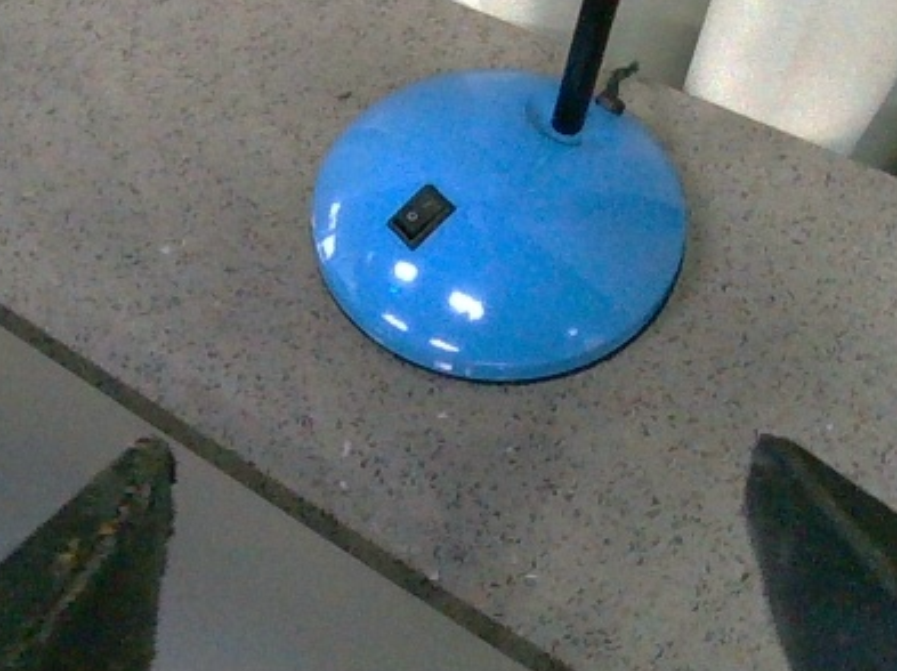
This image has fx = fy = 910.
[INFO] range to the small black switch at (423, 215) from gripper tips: 21.5 cm
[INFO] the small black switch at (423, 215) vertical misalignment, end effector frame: down 7.3 cm
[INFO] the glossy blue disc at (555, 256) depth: 31.4 cm
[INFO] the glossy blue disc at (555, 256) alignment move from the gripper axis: right 5.5 cm and down 8.6 cm
